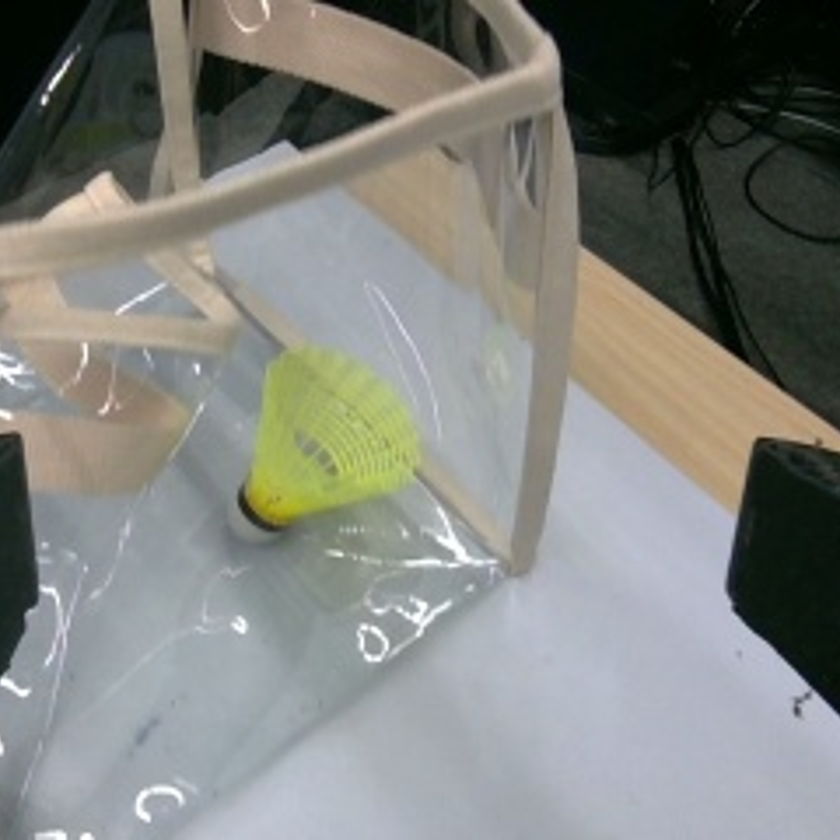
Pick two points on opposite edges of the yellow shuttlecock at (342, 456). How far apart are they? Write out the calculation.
Actual size ≈ 6.0 cm
Edges: (258, 436), (411, 473)
Size in pixels = √((411 − 258)² + (473 − 436)²) = 157 px
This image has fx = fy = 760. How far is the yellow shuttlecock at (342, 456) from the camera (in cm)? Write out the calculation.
Distance = focal length × actual size ÷ size in pixels = 760 × 6.0 ÷ 157 = 29.0 cm
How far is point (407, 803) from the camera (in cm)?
26.2
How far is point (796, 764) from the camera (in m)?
0.269
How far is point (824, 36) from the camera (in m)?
1.535
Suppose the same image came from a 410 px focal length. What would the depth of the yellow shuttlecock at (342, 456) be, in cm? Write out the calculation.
Distance = focal length × actual size ÷ size in pixels = 410 × 6.0 ÷ 157 = 15.7 cm
